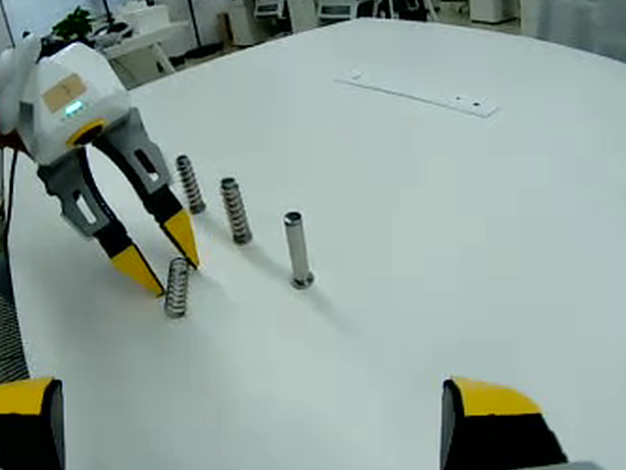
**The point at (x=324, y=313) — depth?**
269 mm

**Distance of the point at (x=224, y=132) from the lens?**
536 mm

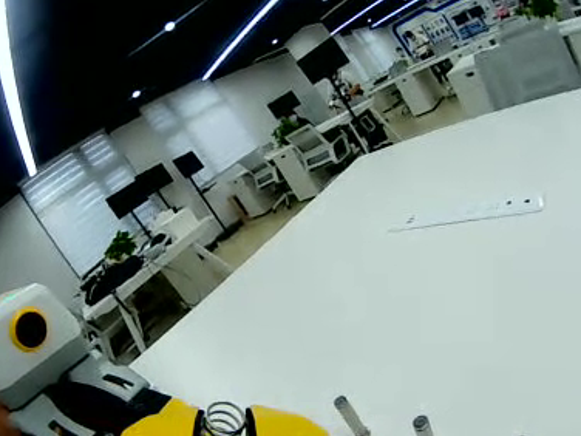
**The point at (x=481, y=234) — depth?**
423 mm

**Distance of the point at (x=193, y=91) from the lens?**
5351 mm

